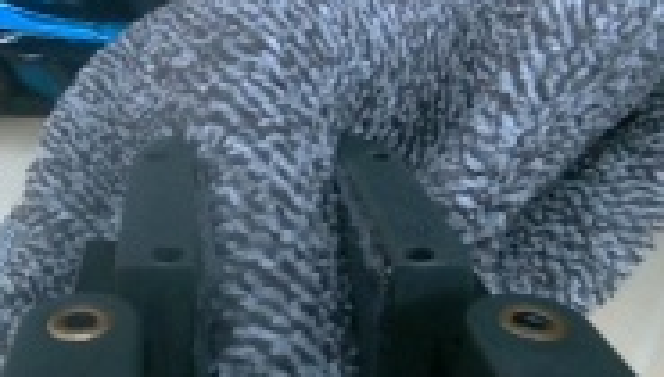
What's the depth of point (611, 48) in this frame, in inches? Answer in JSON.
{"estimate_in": 5.1}
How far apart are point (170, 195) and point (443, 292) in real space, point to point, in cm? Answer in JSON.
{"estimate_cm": 3.0}
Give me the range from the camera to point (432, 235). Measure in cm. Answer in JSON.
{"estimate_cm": 8.3}
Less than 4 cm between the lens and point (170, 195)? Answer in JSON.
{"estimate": false}
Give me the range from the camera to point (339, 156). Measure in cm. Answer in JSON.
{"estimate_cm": 9.9}
